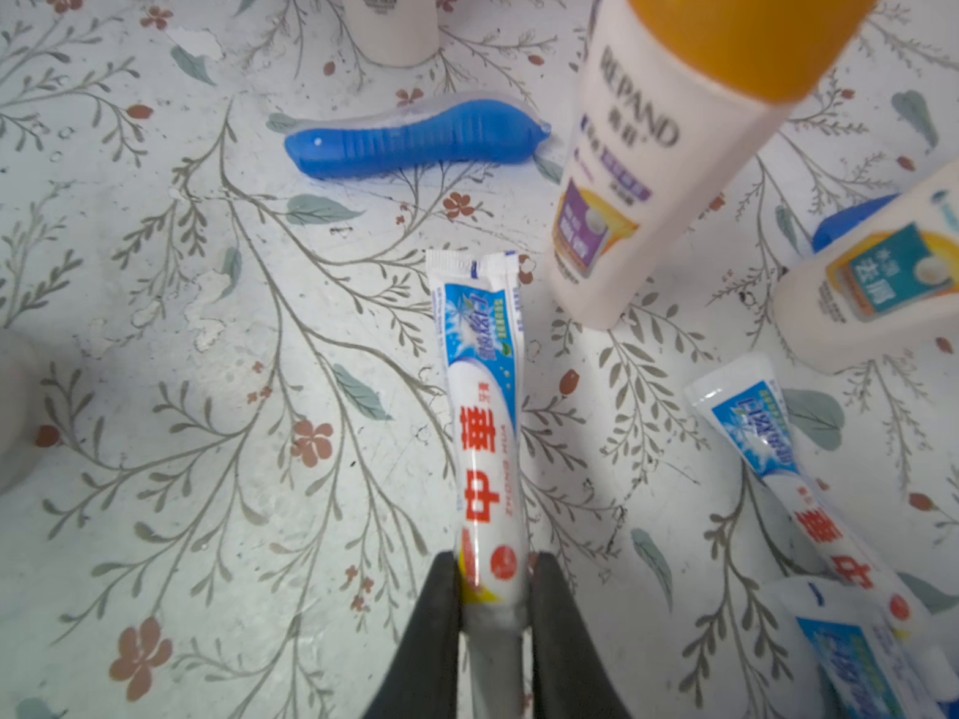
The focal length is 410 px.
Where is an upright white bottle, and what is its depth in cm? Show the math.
Position in the image: (645, 177)
Edges: (590, 33), (744, 164)
Span in the image = √((744 − 590)² + (164 − 33)²) = 202 px
Real span ≈ 3.9 cm
Depth = focal length × real span / span in the image = 410 × 3.9 / 202 = 7.9 cm
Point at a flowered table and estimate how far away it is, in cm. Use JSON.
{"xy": [168, 380], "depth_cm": 15.0}
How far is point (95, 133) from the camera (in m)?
0.18
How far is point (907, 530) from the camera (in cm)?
14.3
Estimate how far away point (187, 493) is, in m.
0.14
